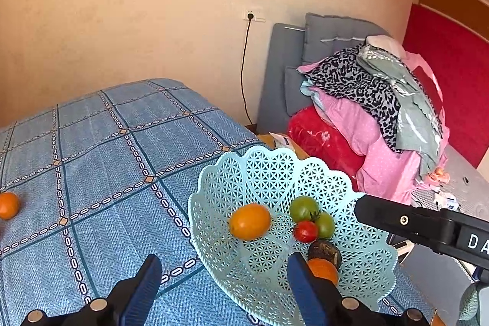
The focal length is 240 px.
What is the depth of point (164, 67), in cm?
110.1
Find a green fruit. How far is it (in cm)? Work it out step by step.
Location: (304, 208)
Endpoints: (302, 195), (305, 220)
Span in the image = sqrt((305 - 302)**2 + (220 - 195)**2) = 25 px
Actual span ~ 2.8 cm
Distance = focal length * actual span / span in the image = 240 * 2.8 / 25 = 26.9 cm
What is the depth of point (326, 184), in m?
0.280
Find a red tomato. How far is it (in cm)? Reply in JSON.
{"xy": [306, 231], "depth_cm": 23.6}
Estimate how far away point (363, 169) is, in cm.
105.0
